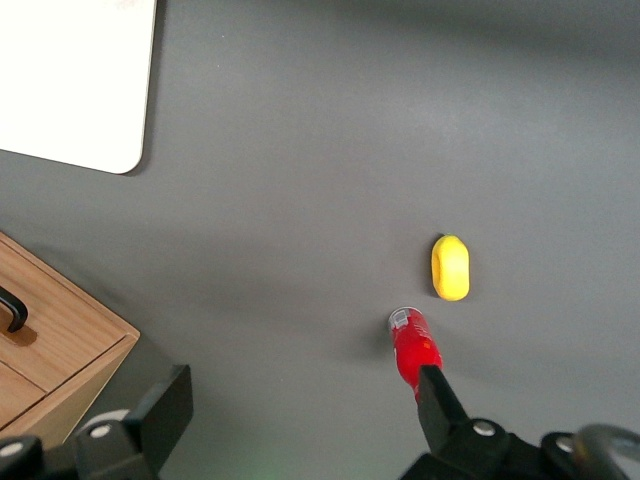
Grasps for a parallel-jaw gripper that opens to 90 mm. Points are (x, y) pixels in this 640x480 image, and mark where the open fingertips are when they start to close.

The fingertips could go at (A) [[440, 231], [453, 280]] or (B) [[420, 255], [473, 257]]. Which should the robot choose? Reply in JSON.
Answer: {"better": "B", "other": "finger_hits_object"}

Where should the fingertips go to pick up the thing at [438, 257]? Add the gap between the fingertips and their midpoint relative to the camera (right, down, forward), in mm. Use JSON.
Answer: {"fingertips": [[421, 266], [473, 266]], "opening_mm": 70, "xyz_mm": [164, 35, 514]}

